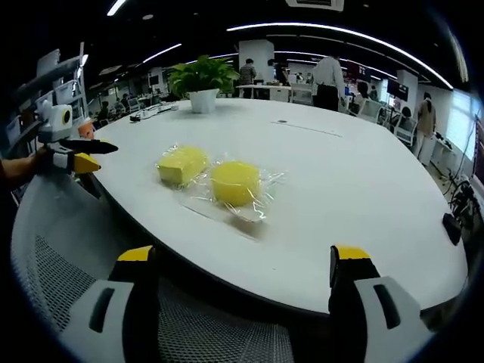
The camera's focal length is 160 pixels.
(1) Does the potted plant near (199, 79) miss out on being the less distant of it and the round yellow block near (236, 183) from the lens?
Solution: yes
(2) A caption banner slides in from one edge of the photo. From which edge, bottom or top, must it come to cover the round yellow block near (236, 183) before the potted plant near (199, 79)?
Solution: bottom
(3) A list sorted from nearest to farthest from the camera puts the potted plant near (199, 79) before the round yellow block near (236, 183). Is that order correct or wrong?
Solution: wrong
